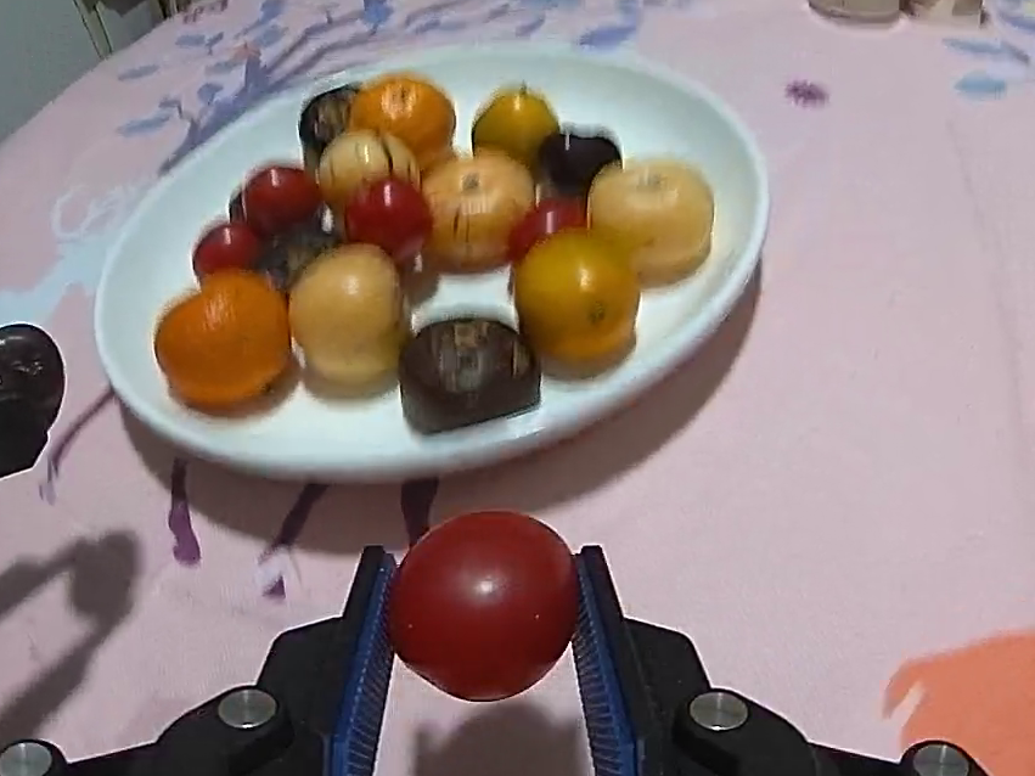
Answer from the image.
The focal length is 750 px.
### How far do you reckon the white plate at <659, 113> is from the small dark round fruit at <281, 196>?
Roughly 0.162 meters in a straight line.

### Which is at a greater distance from the camera, the red tomato at <483, 602> or the small dark round fruit at <281, 196>?
The small dark round fruit is deeper.

### Do you know how wide the red tomato at <483, 602> is?
0.029 meters, roughly.

